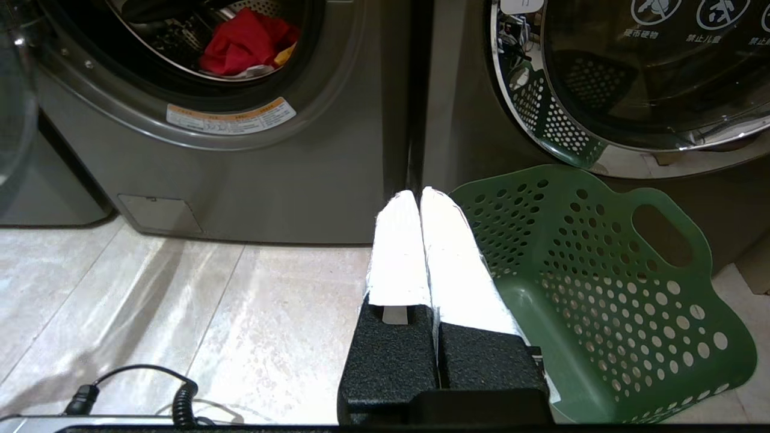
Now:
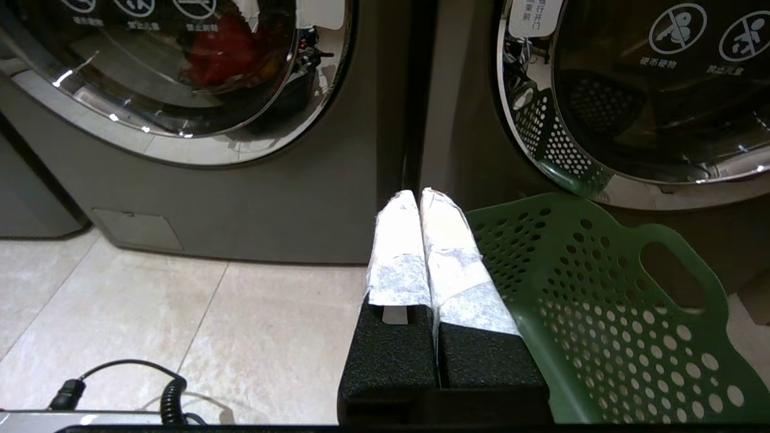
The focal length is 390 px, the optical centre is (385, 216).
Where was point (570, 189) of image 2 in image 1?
[569, 163]
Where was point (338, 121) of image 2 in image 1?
[347, 102]
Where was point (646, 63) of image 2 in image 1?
[630, 34]
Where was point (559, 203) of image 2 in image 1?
[555, 174]
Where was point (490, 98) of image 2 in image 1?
[488, 80]
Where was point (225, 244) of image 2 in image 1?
[242, 226]
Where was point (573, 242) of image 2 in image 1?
[570, 212]
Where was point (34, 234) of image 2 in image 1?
[63, 222]
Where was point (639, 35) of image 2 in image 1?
[621, 8]
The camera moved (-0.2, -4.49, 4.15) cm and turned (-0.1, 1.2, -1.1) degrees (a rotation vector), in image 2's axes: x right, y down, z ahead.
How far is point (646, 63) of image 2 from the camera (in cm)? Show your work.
In image 1: (630, 34)
Lens distortion: small
Corrected for the turn = (630, 34) rotated by (0.1, -1.2, 1.1) degrees = (622, 40)
Parallax in x = 622 - 646 = -24 px
Pixels from centre = 622 - 385 = 237 px
Depth = (focal length * move right - pixels from centre * move ahead) / parallax = (390 * (-0.2) - 237 * 4.15) / (-24) = (-78 - 983.55) / (-24) = -1061.55 / (-24) = 44.2 cm
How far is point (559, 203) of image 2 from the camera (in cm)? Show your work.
In image 1: (555, 174)
Lens distortion: small
Corrected for the turn = (555, 174) rotated by (0.1, -1.2, 1.1) degrees = (546, 177)
Parallax in y = 177 - 203 = -26 px
Pixels from centre = 177 - 216 = -39 px
Depth = (focal length * move down - pixels from centre * move ahead) / parallax = (390 * (-4.49) - (-39) * 4.15) / (-26) = (-1751.1 - (-161.85)) / (-26) = -1589.25 / (-26) = 61.1 cm
